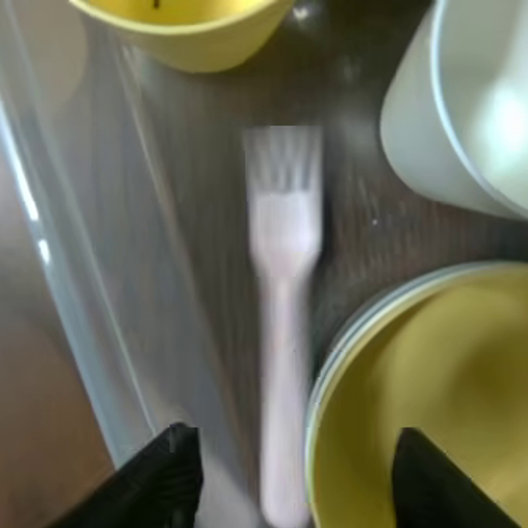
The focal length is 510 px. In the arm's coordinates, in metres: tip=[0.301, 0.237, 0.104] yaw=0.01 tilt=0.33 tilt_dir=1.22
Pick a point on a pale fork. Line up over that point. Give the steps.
Pale fork: at (285, 315)
Where the gripper would land: (257, 330)
Offset right in the image: about 0.011 m
Offset up in the image: about 0.008 m
Image right, in the arm's axes = (cos(yaw), sin(yaw)) = (cos(0.01), sin(0.01)) = (1.000, 0.010)
Image up, in the arm's axes = (-sin(yaw), cos(yaw)) = (-0.010, 1.000)
Move = offset right * image right + offset up * image up = 0.011 * (1.000, 0.010) + 0.008 * (-0.010, 1.000) = (0.011, 0.008) m
Target = tip + move = (0.301, 0.237) + (0.011, 0.008) = (0.312, 0.245) m
Distance to move = sqrt(0.011^2 + 0.008^2) = 0.014 m
Already lined up (within 0.02 m)? 0.014 < 0.02, so yes
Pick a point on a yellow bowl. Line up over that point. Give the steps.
Yellow bowl: at (498, 425)
Where the gripper would land: (257, 330)
Offset right in the image: about 0.095 m
Offset up in the image: about -0.035 m
Image right, in the arm's axes = (cos(yaw), sin(yaw)) = (cos(0.01), sin(0.01)) = (1.000, 0.010)
Image up, in the arm's axes = (-sin(yaw), cos(yaw)) = (-0.010, 1.000)
Move = offset right * image right + offset up * image up = 0.095 * (1.000, 0.010) + (-0.035) * (-0.010, 1.000) = (0.095, -0.034) m
Target = tip + move = (0.301, 0.237) + (0.095, -0.034) = (0.396, 0.203) m
Distance to move = sqrt(0.095^2 + (-0.034)^2) = 0.101 m
Already lined up (within 0.02 m)? 0.101 >= 0.02, so no
